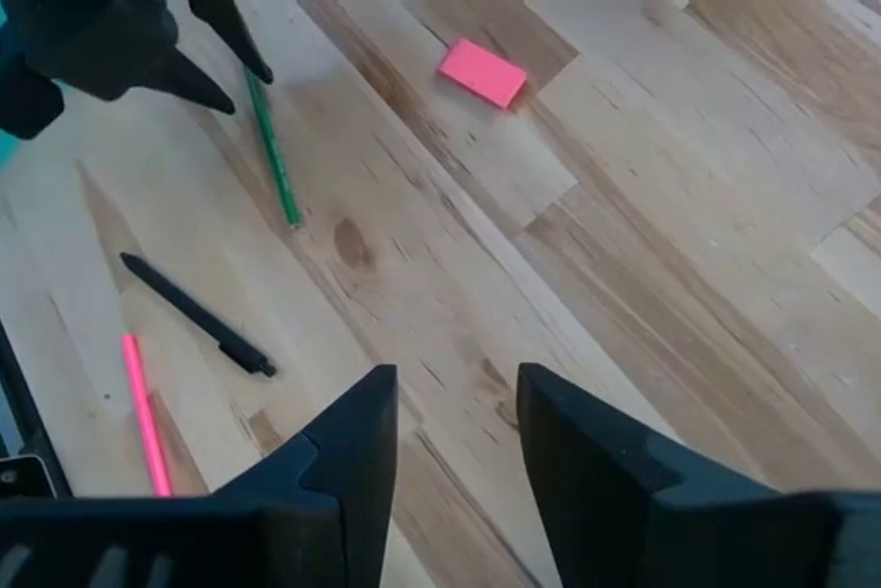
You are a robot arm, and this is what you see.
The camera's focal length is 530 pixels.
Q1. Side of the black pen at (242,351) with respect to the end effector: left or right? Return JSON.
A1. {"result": "left"}

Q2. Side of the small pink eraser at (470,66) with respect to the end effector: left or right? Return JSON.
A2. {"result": "right"}

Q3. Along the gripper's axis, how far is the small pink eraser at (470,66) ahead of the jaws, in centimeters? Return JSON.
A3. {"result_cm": 20.9}

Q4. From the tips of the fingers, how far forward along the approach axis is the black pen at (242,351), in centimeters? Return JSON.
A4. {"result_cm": 17.5}

